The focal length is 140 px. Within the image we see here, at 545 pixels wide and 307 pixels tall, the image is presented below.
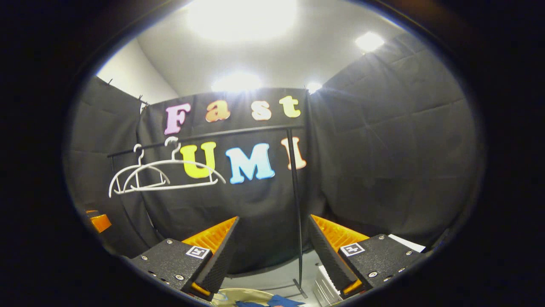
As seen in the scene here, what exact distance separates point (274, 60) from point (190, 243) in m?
2.918

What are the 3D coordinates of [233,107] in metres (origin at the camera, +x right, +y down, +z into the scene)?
(-0.387, -0.540, 1.196)

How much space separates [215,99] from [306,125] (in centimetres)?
95.7

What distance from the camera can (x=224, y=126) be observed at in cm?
114.7

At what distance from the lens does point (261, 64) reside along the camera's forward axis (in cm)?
210.3

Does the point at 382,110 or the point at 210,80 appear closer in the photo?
the point at 382,110

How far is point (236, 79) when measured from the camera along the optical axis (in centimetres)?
255.8

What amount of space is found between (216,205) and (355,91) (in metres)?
1.377

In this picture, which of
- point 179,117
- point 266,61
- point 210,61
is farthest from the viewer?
point 266,61

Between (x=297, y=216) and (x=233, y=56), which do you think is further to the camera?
(x=233, y=56)

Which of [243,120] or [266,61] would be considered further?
[266,61]

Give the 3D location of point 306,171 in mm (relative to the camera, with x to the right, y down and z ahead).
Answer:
(295, 147, 1184)

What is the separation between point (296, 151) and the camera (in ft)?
3.889

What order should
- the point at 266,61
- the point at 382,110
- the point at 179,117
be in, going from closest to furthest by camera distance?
1. the point at 382,110
2. the point at 179,117
3. the point at 266,61

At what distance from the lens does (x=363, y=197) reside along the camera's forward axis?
74.0 cm

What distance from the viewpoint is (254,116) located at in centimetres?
120.4

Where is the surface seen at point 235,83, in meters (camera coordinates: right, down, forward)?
(-0.894, -1.974, 2.721)

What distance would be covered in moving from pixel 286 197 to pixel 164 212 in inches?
42.47

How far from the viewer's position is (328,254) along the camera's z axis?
0.248ft

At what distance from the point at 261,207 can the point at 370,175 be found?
0.842 m

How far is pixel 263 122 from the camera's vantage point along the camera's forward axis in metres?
1.209

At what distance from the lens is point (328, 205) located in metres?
1.122

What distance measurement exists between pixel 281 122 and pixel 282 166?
46.5 centimetres
